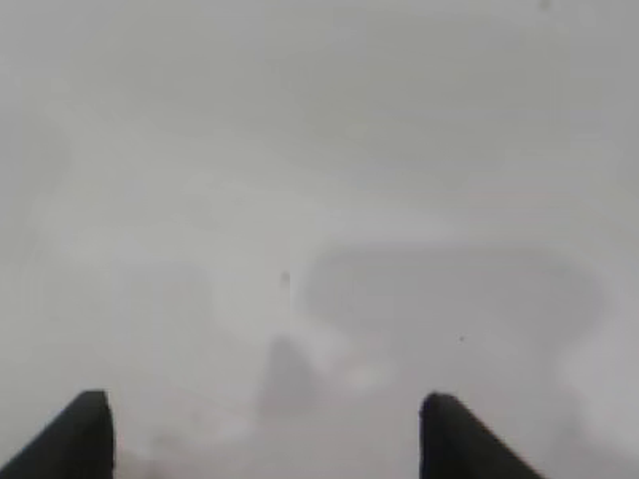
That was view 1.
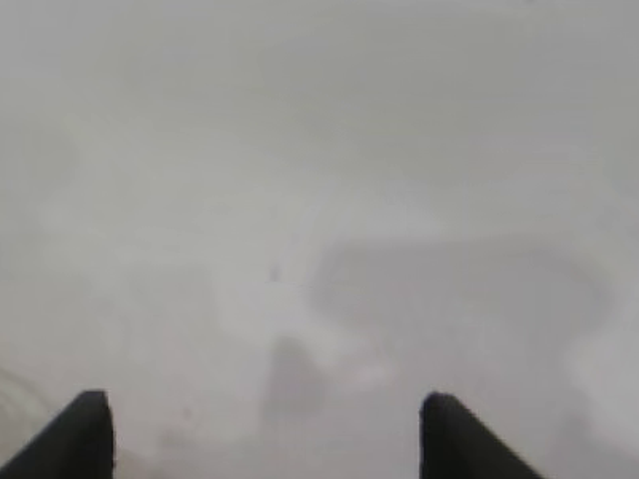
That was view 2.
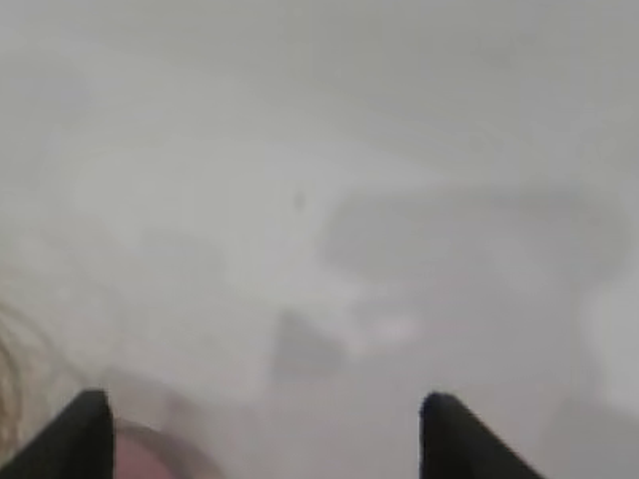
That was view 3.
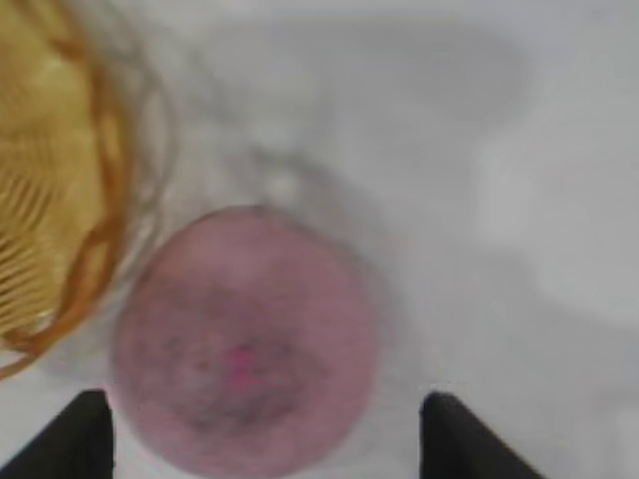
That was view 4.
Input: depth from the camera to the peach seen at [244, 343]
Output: Approx. 0.167 metres
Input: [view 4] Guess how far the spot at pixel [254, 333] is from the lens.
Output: Approx. 0.167 metres
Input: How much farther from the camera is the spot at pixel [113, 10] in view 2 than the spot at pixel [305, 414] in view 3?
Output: 0.043 metres
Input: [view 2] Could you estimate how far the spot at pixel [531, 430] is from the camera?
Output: Approx. 0.235 metres
